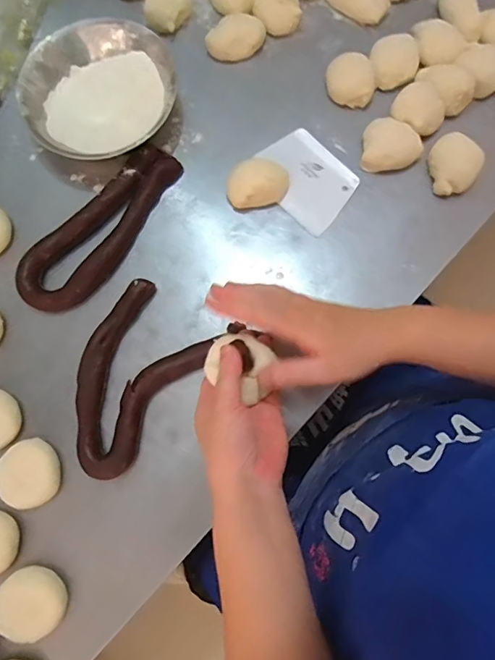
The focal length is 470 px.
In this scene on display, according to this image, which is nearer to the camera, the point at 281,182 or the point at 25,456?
the point at 25,456

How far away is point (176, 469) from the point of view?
0.516 meters

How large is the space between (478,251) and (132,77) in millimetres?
1687

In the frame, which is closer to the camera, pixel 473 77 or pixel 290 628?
pixel 290 628

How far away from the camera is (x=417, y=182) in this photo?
571 millimetres

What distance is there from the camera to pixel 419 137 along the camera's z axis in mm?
563

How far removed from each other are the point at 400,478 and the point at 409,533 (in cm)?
8.4

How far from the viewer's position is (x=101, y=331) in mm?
526

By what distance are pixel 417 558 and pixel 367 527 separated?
11.1 cm

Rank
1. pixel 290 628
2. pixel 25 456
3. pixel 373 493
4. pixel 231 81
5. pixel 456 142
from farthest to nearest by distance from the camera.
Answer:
pixel 231 81, pixel 456 142, pixel 25 456, pixel 373 493, pixel 290 628

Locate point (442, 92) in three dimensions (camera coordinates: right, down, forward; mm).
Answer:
(235, -286, 568)

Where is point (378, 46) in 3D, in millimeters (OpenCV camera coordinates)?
(163, -354, 588)

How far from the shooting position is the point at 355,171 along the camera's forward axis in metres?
0.579

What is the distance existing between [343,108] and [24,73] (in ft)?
1.309

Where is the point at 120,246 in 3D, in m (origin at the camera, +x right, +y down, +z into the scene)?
(-0.154, -0.101, 0.571)

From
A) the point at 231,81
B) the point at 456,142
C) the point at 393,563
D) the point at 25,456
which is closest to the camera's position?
the point at 393,563

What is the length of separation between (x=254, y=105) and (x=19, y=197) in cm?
32.2

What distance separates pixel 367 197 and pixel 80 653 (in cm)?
59.6

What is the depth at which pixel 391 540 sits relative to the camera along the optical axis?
0.962 ft

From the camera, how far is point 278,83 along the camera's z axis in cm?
61.2

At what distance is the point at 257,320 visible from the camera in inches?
16.04

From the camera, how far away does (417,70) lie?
591mm

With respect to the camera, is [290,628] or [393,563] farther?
[290,628]
